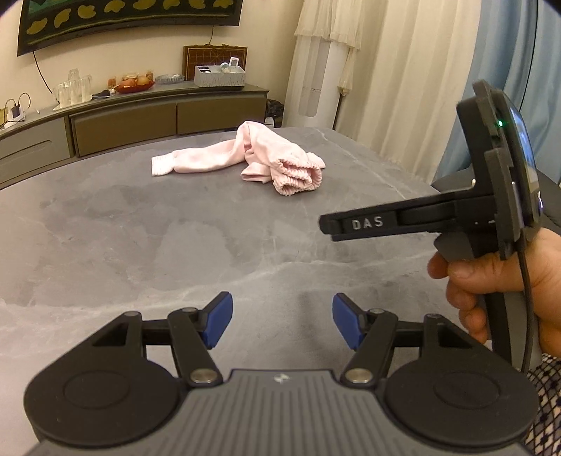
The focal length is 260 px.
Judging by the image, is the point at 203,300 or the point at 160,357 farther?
the point at 203,300

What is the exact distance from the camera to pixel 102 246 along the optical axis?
0.750 ft

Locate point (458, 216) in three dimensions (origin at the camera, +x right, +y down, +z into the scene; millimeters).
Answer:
(96, -13, 119)

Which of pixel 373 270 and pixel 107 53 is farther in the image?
pixel 107 53

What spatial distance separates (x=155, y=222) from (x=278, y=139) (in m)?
0.224

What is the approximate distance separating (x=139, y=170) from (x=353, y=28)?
5.463 feet

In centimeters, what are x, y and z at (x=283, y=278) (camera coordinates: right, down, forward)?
(0.1, 3.6, 24.0)

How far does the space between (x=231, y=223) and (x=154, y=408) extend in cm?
25.2

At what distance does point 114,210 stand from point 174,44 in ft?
5.026

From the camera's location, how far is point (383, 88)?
144.7cm

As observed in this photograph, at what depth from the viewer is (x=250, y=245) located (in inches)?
10.50

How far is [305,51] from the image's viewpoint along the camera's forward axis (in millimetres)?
1377

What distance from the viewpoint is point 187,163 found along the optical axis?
0.371m

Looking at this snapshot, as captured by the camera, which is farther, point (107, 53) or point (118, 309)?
point (107, 53)

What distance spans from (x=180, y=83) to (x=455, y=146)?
63.11 inches

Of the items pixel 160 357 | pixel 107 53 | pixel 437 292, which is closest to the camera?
pixel 160 357

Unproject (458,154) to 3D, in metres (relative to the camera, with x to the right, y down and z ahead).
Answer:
(0.989, -0.483, 1.180)

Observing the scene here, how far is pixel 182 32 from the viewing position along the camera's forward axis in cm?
113.9

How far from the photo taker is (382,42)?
1279mm

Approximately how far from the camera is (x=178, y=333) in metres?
0.077

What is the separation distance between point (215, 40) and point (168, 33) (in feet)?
1.045

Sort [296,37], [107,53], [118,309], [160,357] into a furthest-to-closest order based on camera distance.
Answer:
[296,37] → [107,53] → [118,309] → [160,357]

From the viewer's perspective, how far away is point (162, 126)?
1.157 meters
